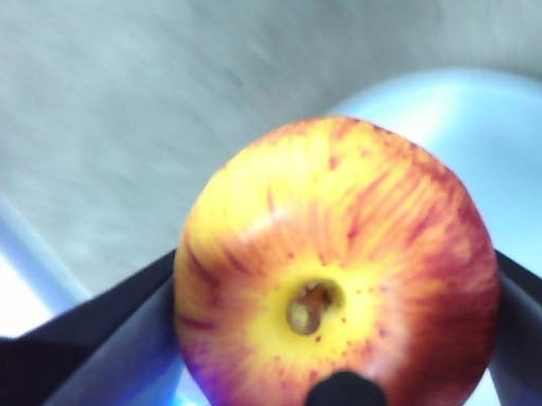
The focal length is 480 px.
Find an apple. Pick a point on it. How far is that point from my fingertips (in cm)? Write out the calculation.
Where the fingertips would meet: pixel (338, 247), depth ≈ 13.4 cm
Apple: pixel (335, 249), depth ≈ 9.9 cm
Forward = object depth − fingertip depth = 9.9 − 13.4 = -3.5 cm
Right of the fingertips ≈ 0.0 cm
Down from the fingertips ≈ -0.6 cm
Straight-line distance = √(forward² + right² + down²) = √((-3.5)² + 0.0² + (-0.6)²) = 3.6 cm
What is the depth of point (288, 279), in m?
0.099
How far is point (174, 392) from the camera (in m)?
0.122
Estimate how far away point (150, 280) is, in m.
0.108
